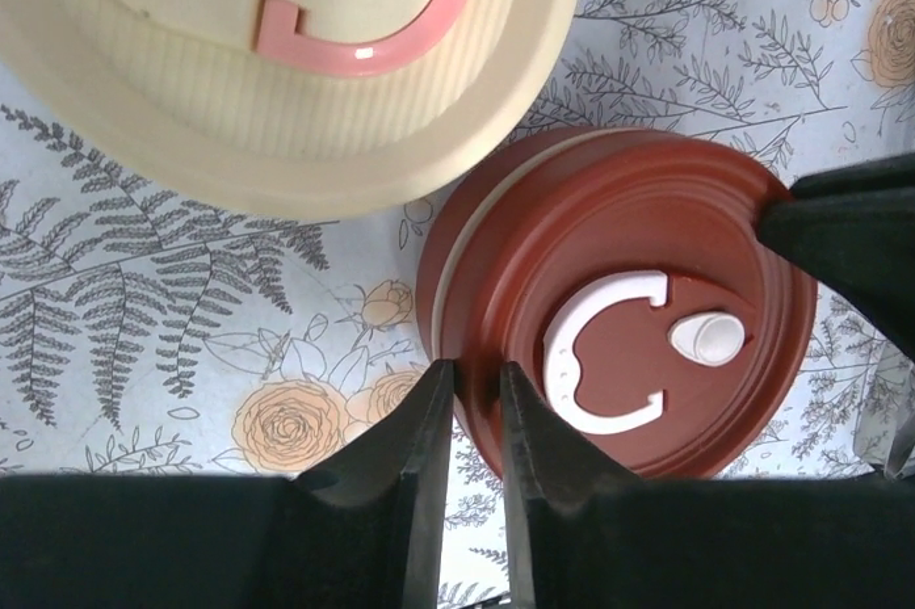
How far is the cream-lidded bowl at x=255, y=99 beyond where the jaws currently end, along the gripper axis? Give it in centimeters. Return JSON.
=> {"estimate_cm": 2.0}
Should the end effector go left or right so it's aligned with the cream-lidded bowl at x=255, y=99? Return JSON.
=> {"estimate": "left"}
